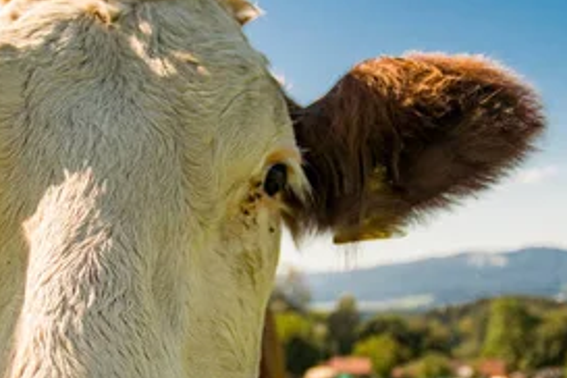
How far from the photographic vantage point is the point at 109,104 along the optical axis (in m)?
2.20

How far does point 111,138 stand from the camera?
2.08 metres

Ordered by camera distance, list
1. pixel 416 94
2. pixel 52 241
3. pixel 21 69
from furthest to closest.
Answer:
pixel 416 94
pixel 21 69
pixel 52 241

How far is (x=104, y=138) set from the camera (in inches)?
81.7

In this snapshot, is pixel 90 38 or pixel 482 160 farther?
pixel 482 160

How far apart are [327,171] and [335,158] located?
0.08 meters

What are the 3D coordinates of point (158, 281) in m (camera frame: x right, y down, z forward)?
(-0.33, 0.25, 1.91)

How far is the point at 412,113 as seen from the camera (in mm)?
3281

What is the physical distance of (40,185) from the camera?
6.53ft

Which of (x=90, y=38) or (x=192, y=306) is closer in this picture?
(x=192, y=306)

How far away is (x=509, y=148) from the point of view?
11.1ft

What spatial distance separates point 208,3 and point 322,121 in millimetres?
703

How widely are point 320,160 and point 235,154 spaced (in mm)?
961

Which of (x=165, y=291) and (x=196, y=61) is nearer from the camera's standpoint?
(x=165, y=291)

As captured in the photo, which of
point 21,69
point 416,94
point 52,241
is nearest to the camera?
point 52,241

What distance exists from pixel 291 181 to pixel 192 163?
0.61 meters

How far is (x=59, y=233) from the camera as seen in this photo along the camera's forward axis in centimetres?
182

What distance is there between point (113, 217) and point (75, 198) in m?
0.12

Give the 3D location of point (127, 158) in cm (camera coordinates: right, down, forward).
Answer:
(-45, -9, 204)

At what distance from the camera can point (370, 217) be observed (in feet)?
11.6

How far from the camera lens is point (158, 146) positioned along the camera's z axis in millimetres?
2155

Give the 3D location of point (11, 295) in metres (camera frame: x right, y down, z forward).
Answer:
(-0.75, 0.29, 1.91)

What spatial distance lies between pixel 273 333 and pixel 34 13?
291 centimetres
